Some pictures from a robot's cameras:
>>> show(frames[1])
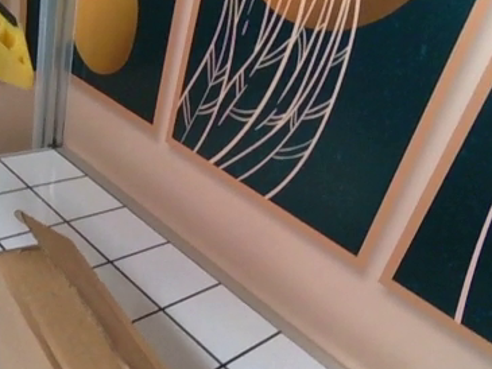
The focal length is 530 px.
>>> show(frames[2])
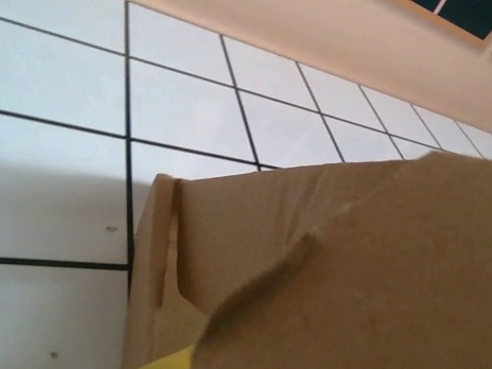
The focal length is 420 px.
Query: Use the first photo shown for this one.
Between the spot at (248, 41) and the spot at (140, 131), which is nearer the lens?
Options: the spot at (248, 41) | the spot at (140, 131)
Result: the spot at (248, 41)
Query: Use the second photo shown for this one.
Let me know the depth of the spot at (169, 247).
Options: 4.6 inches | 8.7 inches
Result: 8.7 inches
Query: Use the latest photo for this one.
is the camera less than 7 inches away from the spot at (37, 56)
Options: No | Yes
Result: No
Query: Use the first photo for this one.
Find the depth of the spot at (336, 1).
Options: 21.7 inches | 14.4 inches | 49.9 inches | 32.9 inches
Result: 21.7 inches
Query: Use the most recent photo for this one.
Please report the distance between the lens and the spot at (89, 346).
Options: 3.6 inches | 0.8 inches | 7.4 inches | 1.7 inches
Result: 7.4 inches
